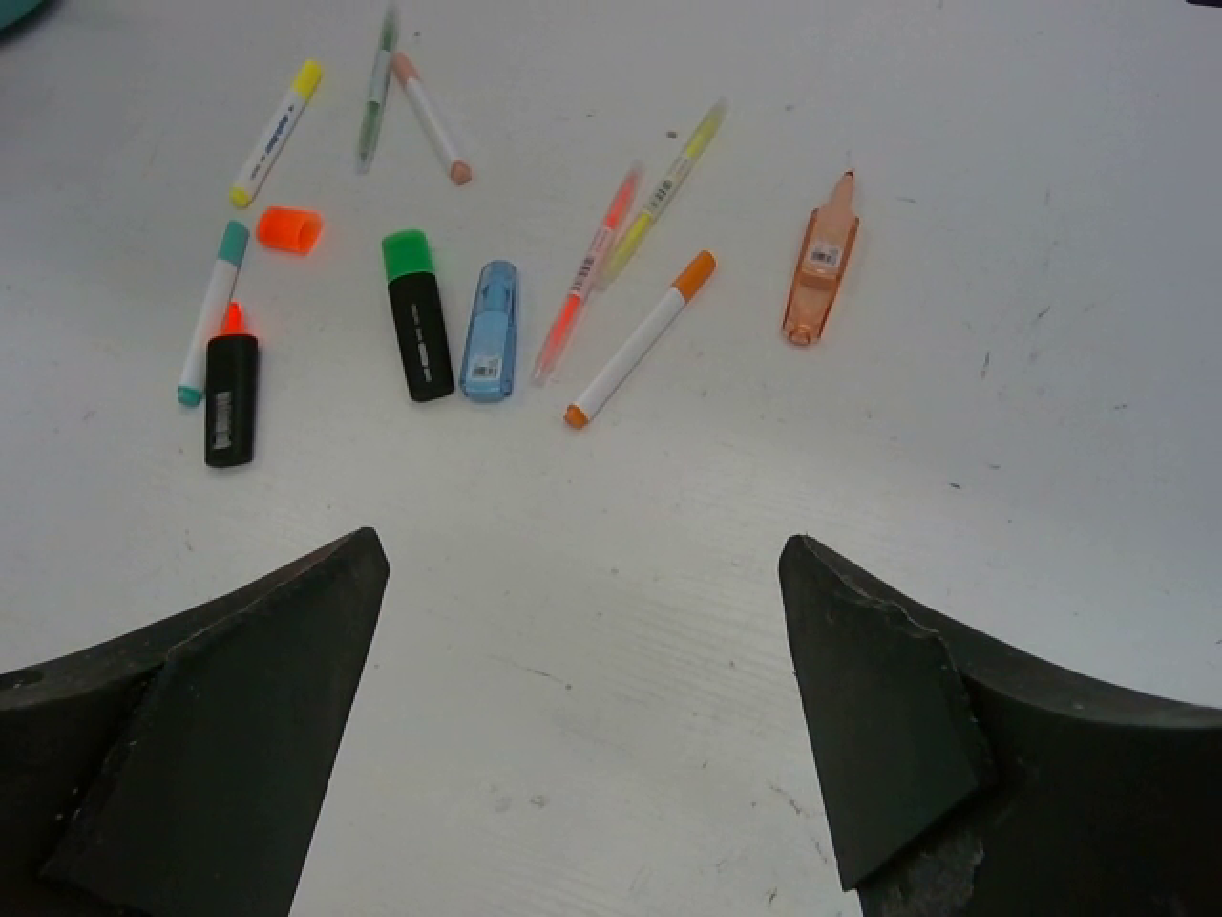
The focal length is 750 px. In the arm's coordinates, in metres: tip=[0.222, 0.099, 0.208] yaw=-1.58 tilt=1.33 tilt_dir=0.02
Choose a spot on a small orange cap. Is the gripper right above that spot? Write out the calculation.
Small orange cap: at (697, 272)
Where the gripper would land: (648, 699)
Offset right in the picture ≈ 0.030 m
Offset up in the picture ≈ 0.221 m
Picture right, in the arm's axes = (cos(yaw), sin(yaw)) = (cos(-1.58), sin(-1.58)) = (-0.009, -1.000)
Picture up, in the arm's axes = (-sin(yaw), cos(yaw)) = (1.000, -0.009)
Move = offset right × picture right + offset up × picture up = 0.030 × (-0.009, -1.000) + 0.221 × (1.000, -0.009) = (0.221, -0.032) m
Goal = tip + move = (0.222, 0.099) + (0.221, -0.032) = (0.443, 0.067) m
Distance to move = √(0.221² + (-0.032)²) = 0.223 m
Lined up (within 0.02 m)? 0.223 ≥ 0.02, so no
